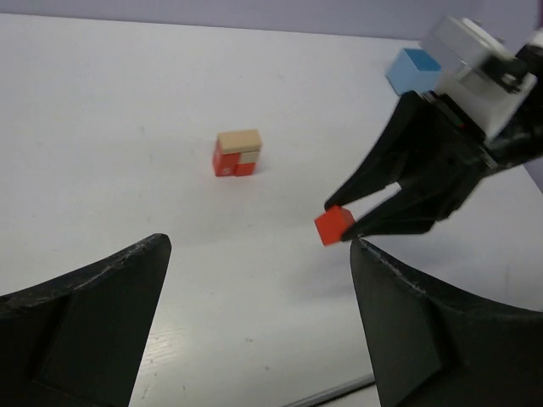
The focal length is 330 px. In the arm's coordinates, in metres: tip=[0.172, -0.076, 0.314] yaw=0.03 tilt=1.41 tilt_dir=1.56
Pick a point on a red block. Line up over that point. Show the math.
Red block: at (336, 220)
Where the gripper would land: (197, 340)
Offset right in the picture ≈ 0.095 m
Offset up in the picture ≈ 0.080 m
Picture right, in the arm's axes = (cos(yaw), sin(yaw)) = (cos(0.03), sin(0.03)) = (1.000, 0.030)
Picture up, in the arm's axes = (-sin(yaw), cos(yaw)) = (-0.030, 1.000)
Move = offset right · picture right + offset up · picture up = 0.095 · (1.000, 0.030) + 0.080 · (-0.030, 1.000) = (0.093, 0.083) m
Goal = tip + move = (0.172, -0.076) + (0.093, 0.083) = (0.265, 0.007) m
Distance to move = √(0.093² + 0.083²) = 0.125 m
Lined up already (within 0.02 m)? 0.125 ≥ 0.02, so no
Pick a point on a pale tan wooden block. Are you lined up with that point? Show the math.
Pale tan wooden block: at (243, 140)
Where the gripper would land: (197, 340)
Offset right in the picture ≈ 0.028 m
Offset up in the picture ≈ 0.258 m
Picture right, in the arm's axes = (cos(yaw), sin(yaw)) = (cos(0.03), sin(0.03)) = (1.000, 0.030)
Picture up, in the arm's axes = (-sin(yaw), cos(yaw)) = (-0.030, 1.000)
Move = offset right · picture right + offset up · picture up = 0.028 · (1.000, 0.030) + 0.258 · (-0.030, 1.000) = (0.020, 0.259) m
Goal = tip + move = (0.172, -0.076) + (0.020, 0.259) = (0.192, 0.183) m
Distance to move = √(0.020² + 0.259²) = 0.260 m
Lined up (within 0.02 m)? 0.260 ≥ 0.02, so no
